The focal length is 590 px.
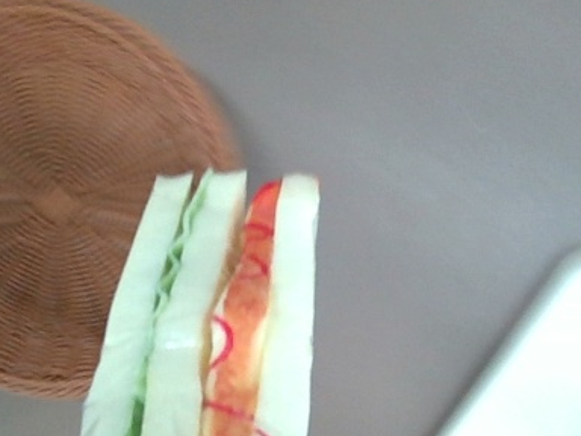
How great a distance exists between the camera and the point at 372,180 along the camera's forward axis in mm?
467

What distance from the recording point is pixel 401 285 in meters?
0.475

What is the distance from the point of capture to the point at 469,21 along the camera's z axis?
45.5 centimetres

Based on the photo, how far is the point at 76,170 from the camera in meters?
0.465

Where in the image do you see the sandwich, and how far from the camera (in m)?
(211, 394), 0.108 m

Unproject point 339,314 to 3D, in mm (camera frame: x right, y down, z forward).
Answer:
(40, 79, 479)

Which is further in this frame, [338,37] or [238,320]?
[338,37]

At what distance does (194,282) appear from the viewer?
12.6cm

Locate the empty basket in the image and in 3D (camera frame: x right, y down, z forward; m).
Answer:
[6,189], at (-0.228, -0.022, 0.466)

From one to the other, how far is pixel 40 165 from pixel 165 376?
1.320 feet

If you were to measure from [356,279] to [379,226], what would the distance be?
0.151 ft

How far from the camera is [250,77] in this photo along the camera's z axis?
1.512 feet

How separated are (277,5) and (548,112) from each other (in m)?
0.219

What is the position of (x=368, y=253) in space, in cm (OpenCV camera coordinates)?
(6.2, 2.9, 47.3)

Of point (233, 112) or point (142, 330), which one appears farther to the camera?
point (233, 112)

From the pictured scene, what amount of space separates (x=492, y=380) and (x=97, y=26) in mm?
409

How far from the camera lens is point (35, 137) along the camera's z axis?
46.1cm

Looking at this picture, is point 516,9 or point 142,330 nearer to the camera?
point 142,330

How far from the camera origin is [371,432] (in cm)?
48.8
